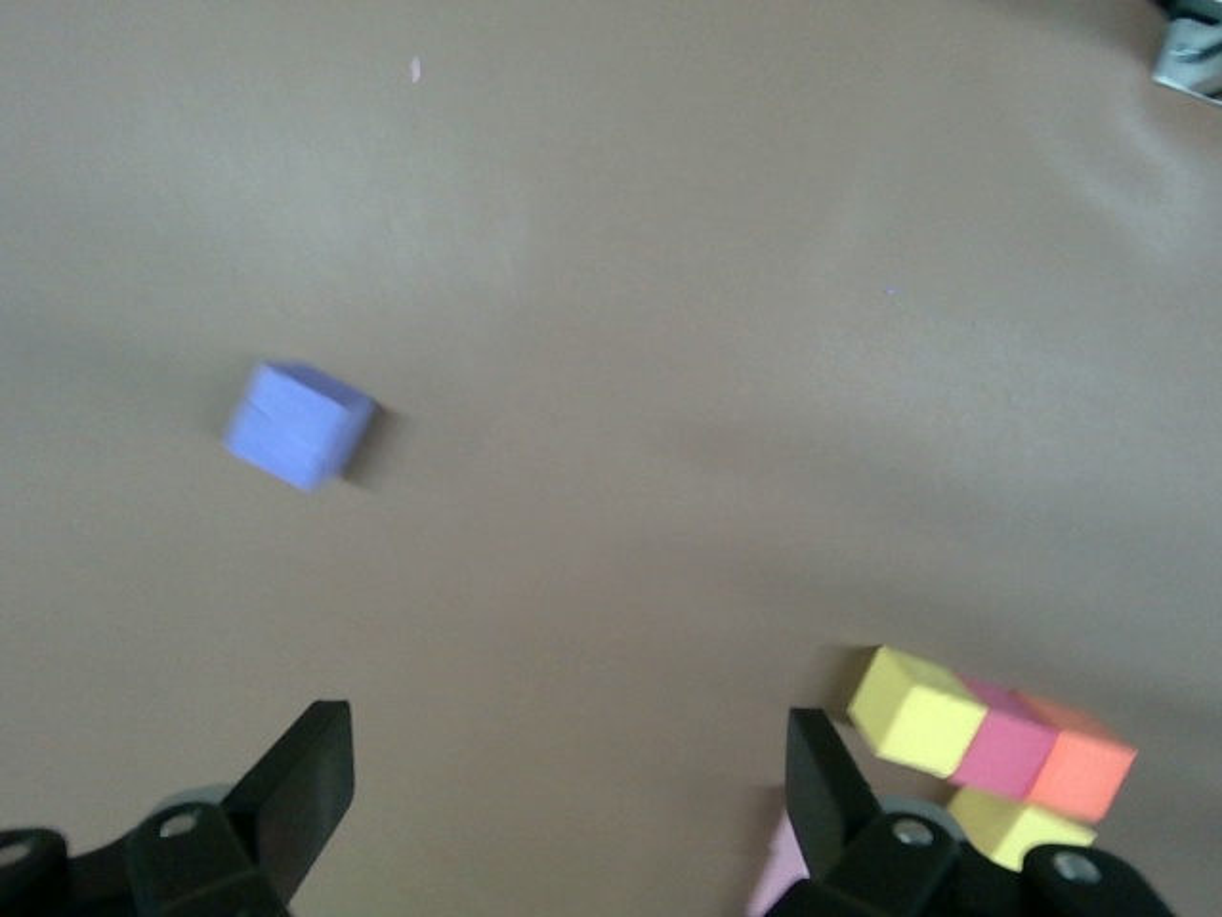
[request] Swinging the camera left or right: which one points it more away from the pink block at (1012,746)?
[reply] Left.
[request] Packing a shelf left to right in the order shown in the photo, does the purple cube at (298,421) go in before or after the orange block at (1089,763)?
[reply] Before.
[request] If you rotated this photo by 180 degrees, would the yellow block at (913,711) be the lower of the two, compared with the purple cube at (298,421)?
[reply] No.
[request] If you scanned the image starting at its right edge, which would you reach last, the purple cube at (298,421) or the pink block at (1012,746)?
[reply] The purple cube.
